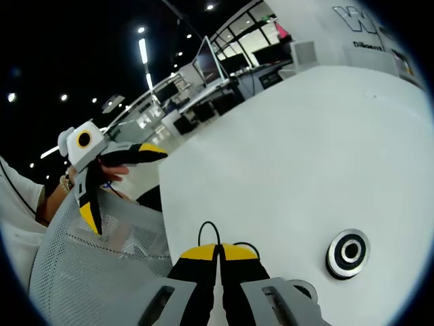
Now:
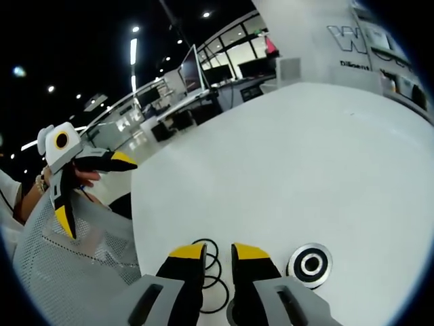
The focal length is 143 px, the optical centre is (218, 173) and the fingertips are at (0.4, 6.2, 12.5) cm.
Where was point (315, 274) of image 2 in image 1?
[354, 262]
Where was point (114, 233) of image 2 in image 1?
[143, 226]
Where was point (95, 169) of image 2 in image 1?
[122, 163]
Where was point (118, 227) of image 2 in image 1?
[147, 220]
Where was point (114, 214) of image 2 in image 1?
[143, 207]
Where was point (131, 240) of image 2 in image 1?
[162, 233]
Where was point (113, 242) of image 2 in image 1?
[141, 235]
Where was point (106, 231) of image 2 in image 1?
[135, 225]
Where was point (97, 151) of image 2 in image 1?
[124, 145]
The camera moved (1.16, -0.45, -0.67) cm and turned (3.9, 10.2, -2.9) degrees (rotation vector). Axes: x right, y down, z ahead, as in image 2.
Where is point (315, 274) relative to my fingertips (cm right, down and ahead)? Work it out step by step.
Same point in image 1: (354, 262)
Lens distortion: too large to triangulate
Estimated depth: about 7.2 cm
Right of the camera: about 7.7 cm
Down from the camera: about 8.1 cm
Offset = (right, down, depth) - fingertips = (7.7, 8.1, 7.2) - (0.4, 6.2, 12.5) = (7.3, 1.9, -5.3) cm
Would closing now pinch that exact spot? no
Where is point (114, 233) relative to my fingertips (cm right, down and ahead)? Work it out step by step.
Same point in image 1: (143, 226)
Lens distortion: too large to triangulate
Estimated depth: about 19.9 cm
Right of the camera: about -19.6 cm
Down from the camera: about 11.3 cm
Offset = (right, down, depth) - fingertips = (-19.6, 11.3, 19.9) - (0.4, 6.2, 12.5) = (-20.0, 5.1, 7.4) cm
Would closing now pinch that exact spot? no
